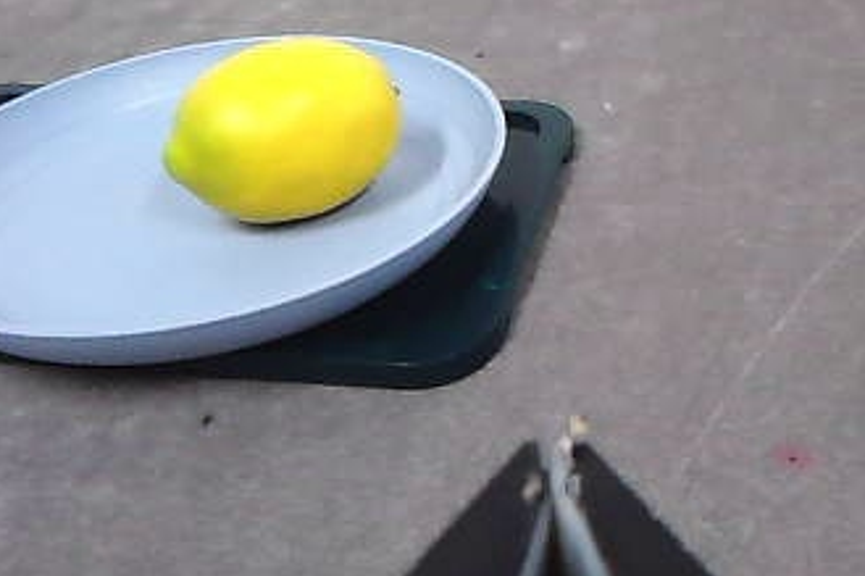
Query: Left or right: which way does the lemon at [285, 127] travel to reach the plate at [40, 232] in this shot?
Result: left
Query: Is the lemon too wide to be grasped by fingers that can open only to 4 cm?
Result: yes
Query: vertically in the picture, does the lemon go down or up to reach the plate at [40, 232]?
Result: down
